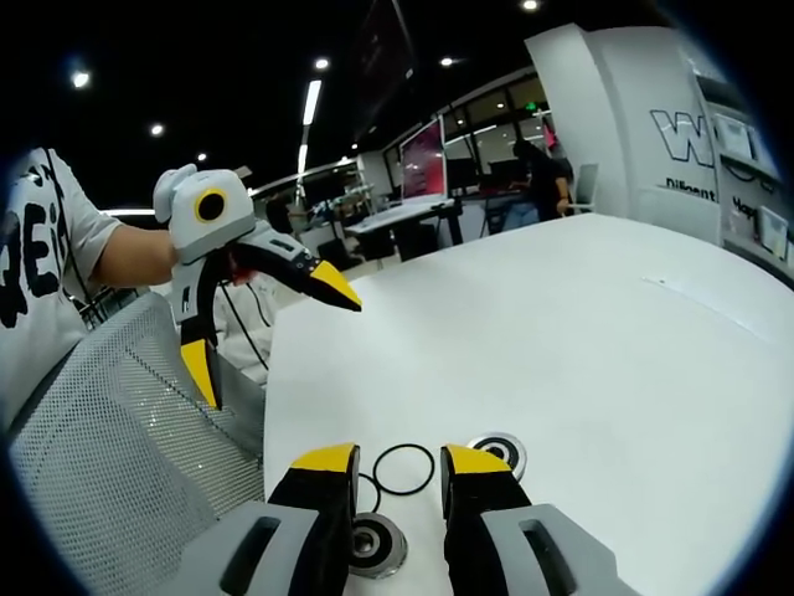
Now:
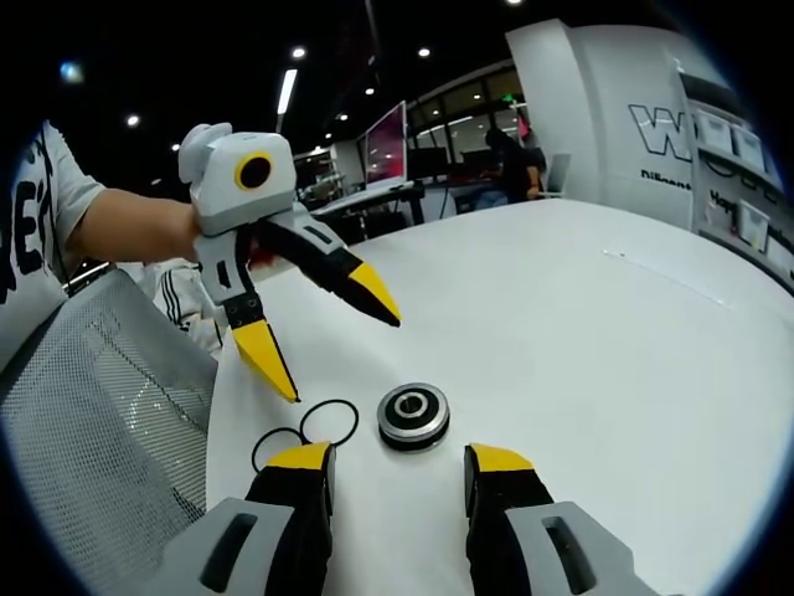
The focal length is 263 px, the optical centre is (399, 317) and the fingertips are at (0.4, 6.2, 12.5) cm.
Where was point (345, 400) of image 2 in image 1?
[418, 444]
